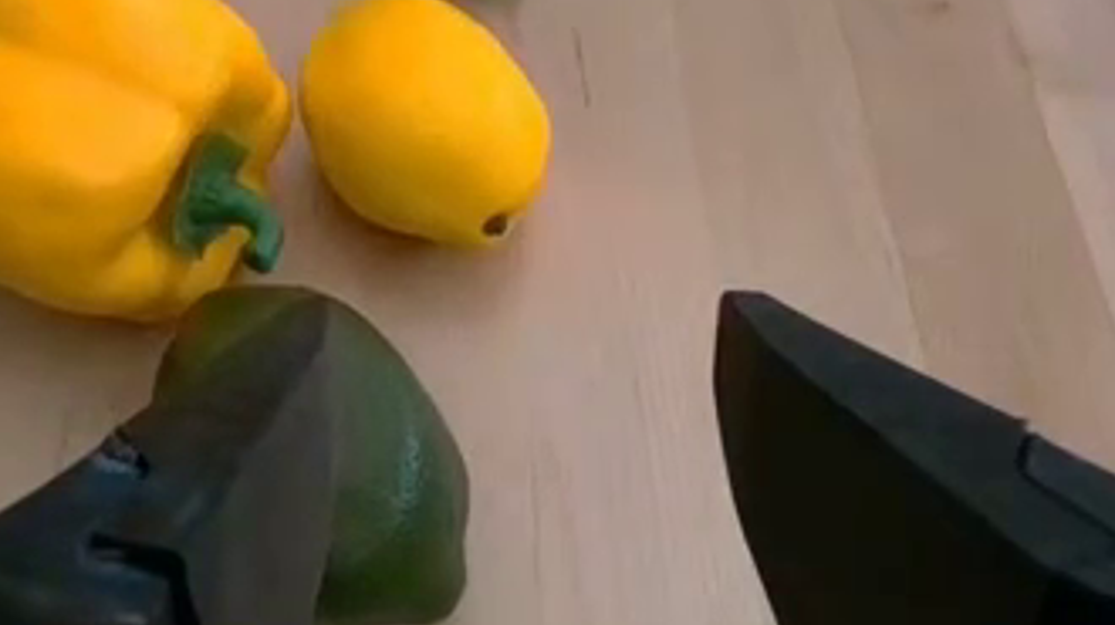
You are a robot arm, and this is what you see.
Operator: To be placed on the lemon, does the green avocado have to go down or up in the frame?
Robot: up
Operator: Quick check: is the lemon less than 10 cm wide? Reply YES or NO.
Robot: YES
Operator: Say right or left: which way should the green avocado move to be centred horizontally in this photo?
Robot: right
